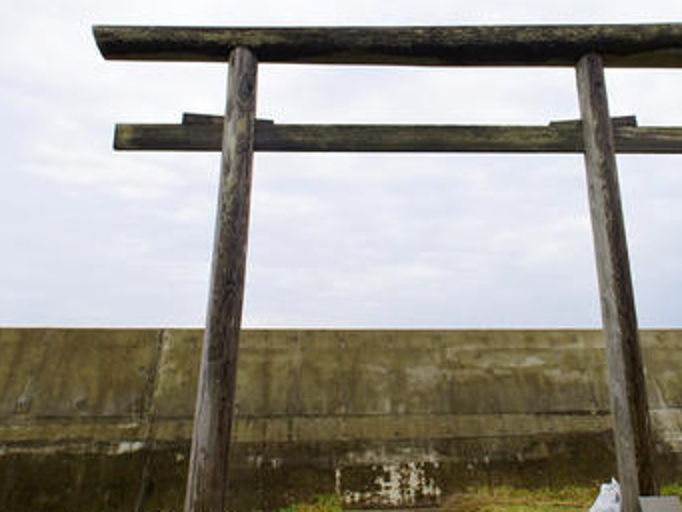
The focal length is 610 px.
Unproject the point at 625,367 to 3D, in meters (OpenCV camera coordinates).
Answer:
(2.26, 0.87, 4.65)

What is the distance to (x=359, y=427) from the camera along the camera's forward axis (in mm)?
6440

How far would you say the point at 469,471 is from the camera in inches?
243

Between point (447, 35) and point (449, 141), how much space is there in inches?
38.2

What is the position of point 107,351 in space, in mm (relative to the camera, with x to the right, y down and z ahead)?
(-2414, 956, 7031)

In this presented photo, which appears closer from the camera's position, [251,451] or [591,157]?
[591,157]

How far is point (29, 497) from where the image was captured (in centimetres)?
609

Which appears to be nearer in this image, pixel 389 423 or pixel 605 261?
pixel 605 261

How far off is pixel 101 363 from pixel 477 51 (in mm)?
5010

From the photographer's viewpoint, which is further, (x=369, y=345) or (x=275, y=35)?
(x=369, y=345)

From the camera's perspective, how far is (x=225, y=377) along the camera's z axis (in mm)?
4979

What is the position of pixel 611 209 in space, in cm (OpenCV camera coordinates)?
(230, -40, 487)

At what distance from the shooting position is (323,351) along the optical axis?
7.03m

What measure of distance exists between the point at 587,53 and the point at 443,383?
3.78m

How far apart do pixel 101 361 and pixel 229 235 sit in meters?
2.70

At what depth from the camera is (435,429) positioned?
253 inches

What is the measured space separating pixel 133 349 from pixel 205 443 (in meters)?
2.52

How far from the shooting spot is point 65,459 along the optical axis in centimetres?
627

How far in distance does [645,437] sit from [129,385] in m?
4.98

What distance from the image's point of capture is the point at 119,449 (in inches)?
249

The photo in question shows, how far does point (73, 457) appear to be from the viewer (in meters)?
6.27
